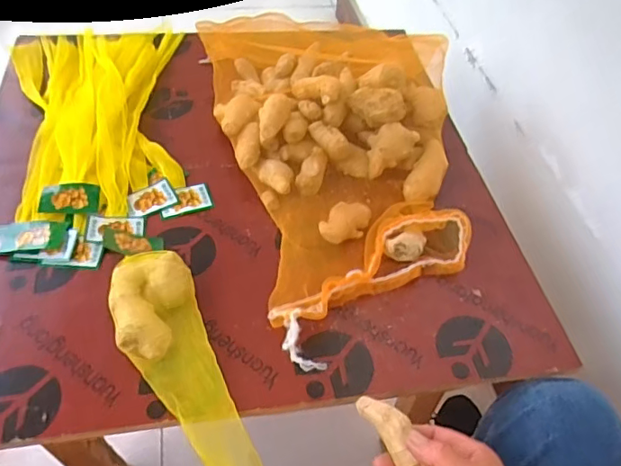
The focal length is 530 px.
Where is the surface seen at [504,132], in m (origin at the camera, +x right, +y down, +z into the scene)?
(0.323, -0.167, 0.878)

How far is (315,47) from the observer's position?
705 mm

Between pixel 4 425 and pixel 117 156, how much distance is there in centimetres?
30.8

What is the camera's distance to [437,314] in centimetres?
51.7

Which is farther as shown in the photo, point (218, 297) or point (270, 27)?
point (270, 27)

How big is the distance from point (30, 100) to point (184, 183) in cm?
26.1

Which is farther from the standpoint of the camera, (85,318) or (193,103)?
(193,103)

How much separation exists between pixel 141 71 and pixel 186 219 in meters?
0.273

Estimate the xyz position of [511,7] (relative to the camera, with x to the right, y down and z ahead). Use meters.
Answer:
(0.326, -0.365, 0.853)

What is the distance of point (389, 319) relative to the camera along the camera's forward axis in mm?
510

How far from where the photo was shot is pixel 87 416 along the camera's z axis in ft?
1.420

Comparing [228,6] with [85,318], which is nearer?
[85,318]

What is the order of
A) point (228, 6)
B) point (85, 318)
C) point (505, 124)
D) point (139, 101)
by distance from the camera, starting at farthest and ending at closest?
point (228, 6)
point (505, 124)
point (139, 101)
point (85, 318)

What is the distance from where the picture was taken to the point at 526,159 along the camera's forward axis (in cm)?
81.9

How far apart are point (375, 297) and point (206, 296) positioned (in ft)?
0.548

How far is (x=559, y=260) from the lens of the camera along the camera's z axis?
2.508 feet

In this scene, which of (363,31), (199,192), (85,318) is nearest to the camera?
(85,318)

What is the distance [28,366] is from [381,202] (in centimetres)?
39.0

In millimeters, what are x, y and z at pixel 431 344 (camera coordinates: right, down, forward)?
(113, 104, 493)

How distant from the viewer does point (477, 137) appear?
3.152ft

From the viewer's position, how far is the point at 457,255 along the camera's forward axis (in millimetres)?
551

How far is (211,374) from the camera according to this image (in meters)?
0.449

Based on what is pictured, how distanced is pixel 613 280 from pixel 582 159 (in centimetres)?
16.0
